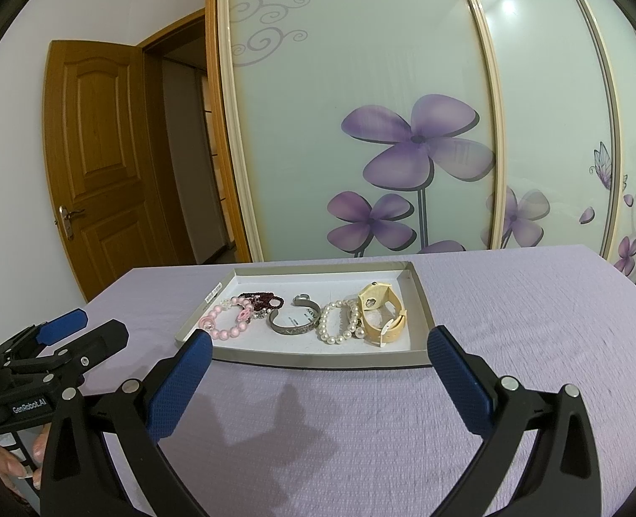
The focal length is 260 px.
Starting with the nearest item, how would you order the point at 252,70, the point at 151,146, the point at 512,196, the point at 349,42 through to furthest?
the point at 349,42 < the point at 252,70 < the point at 512,196 < the point at 151,146

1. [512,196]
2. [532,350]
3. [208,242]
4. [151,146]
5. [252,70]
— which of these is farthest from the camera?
[208,242]

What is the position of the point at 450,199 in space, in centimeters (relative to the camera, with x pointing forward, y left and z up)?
(70.6, -40.5, 18.1)

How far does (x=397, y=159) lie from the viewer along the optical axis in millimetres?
684

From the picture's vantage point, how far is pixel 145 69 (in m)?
1.143

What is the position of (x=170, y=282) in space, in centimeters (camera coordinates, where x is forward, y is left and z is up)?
(47.6, 30.7, -5.0)

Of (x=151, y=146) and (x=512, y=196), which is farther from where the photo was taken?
(x=151, y=146)

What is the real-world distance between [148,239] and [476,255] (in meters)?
1.709

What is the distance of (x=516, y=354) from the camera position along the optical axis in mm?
204

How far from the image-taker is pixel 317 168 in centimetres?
72.9

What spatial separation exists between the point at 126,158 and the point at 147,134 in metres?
0.282

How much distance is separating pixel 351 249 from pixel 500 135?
614 millimetres

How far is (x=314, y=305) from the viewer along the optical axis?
1.129 feet

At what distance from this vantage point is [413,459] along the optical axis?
0.142m

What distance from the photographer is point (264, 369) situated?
0.254m

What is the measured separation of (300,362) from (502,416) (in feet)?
0.711

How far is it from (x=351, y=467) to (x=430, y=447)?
0.208ft

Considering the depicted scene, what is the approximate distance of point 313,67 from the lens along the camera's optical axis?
595 mm

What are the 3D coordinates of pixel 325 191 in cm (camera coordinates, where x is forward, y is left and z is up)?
(75.6, -2.3, 20.1)

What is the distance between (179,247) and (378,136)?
164.3 cm

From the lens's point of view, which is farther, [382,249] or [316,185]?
[382,249]

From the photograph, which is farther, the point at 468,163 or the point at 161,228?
the point at 161,228

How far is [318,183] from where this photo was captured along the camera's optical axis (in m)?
0.749
